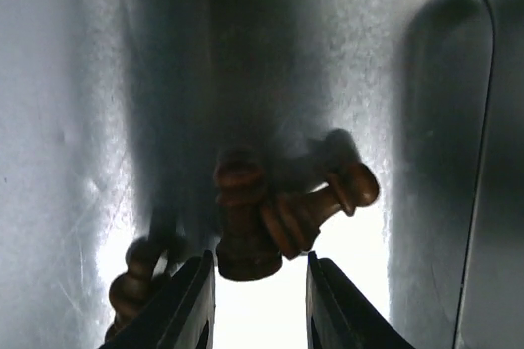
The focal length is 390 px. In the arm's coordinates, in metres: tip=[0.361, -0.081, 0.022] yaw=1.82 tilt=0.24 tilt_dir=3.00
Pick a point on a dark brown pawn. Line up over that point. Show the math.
Dark brown pawn: pixel (294, 217)
Where the gripper would land: (262, 278)
Error right in the picture: about 0.008 m
Error up in the picture: about 0.015 m
Picture right, in the arm's axes = (cos(yaw), sin(yaw)) = (cos(1.82), sin(1.82)) = (-0.247, 0.969)
Picture up, in the arm's axes = (-sin(yaw), cos(yaw)) = (-0.969, -0.247)
Move = error right * picture right + error up * picture up = 0.008 * (-0.247, 0.969) + 0.015 * (-0.969, -0.247) = (-0.017, 0.004) m
Goal = tip + move = (0.361, -0.081) + (-0.017, 0.004) = (0.344, -0.077) m
Distance to move = sqrt((-0.017)^2 + 0.004^2) = 0.017 m
Already lined up (within 0.02 m)? 0.017 < 0.02, so yes
